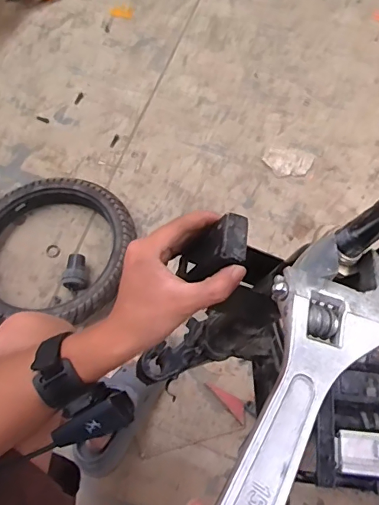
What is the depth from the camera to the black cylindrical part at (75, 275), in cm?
96.1
